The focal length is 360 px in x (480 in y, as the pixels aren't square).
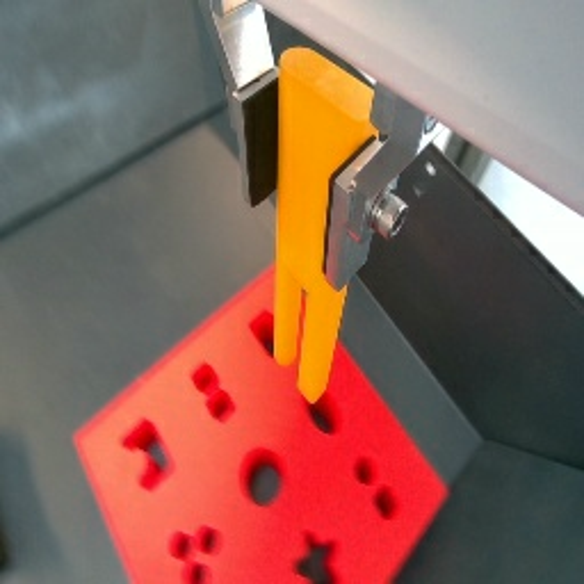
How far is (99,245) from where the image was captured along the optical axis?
0.444 meters

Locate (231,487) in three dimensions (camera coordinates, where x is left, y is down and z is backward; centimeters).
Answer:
(4.5, 12.3, -29.8)

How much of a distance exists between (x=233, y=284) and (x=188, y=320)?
6.3 centimetres

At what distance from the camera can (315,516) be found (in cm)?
29.2

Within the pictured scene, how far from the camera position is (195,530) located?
28.4 centimetres

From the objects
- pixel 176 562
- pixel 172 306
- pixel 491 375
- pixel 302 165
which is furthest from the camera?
pixel 172 306

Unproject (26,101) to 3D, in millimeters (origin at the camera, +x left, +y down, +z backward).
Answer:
(324, -179, -441)

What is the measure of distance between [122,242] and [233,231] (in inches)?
5.54

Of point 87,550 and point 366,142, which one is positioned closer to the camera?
point 366,142

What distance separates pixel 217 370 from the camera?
0.336 m

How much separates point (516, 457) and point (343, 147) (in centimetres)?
33.4

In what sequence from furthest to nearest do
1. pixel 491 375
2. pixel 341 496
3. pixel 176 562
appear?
pixel 491 375 → pixel 341 496 → pixel 176 562

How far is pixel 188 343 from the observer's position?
34.6 centimetres

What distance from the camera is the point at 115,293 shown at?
420mm

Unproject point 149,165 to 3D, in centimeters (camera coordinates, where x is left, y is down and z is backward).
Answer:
(19.2, -13.4, -50.1)

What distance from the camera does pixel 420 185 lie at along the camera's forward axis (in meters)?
0.346

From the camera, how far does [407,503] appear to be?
299 millimetres

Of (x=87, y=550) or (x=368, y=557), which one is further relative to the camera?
(x=87, y=550)

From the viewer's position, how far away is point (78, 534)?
322 millimetres

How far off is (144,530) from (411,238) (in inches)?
12.50

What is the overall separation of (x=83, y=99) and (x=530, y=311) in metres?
0.545

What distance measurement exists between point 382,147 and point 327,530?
0.838ft

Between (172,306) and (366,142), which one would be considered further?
(172,306)
